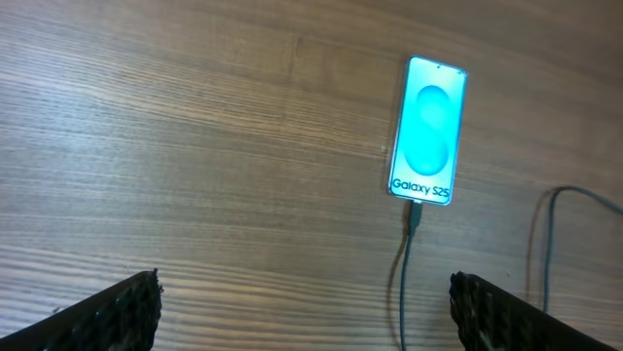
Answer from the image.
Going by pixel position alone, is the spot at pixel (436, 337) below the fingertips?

Yes.

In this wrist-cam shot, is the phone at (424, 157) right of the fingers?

Yes.

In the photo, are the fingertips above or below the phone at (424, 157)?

Below.

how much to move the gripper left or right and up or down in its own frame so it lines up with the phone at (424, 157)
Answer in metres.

Right 0.115 m and down 0.052 m.

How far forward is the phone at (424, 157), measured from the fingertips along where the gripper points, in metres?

0.227 m.

